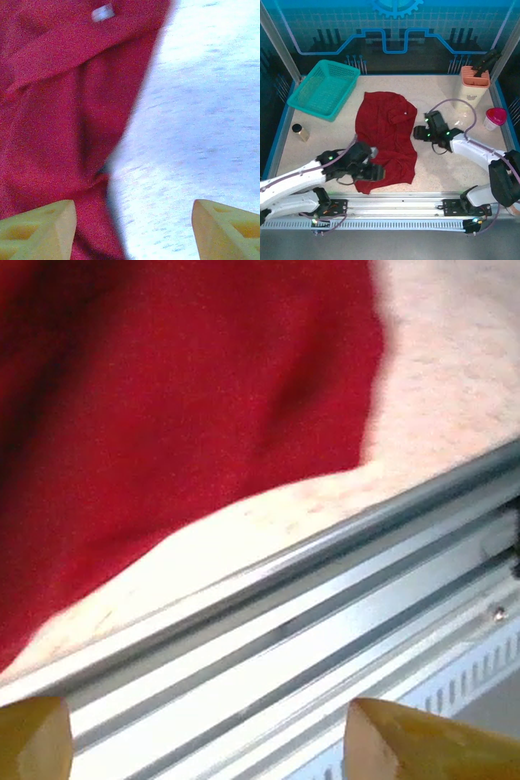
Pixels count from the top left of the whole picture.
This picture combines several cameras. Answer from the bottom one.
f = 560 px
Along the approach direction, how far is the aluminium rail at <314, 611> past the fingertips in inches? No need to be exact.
6 in.
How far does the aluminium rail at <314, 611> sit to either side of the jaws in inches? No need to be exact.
Right: 2 in.
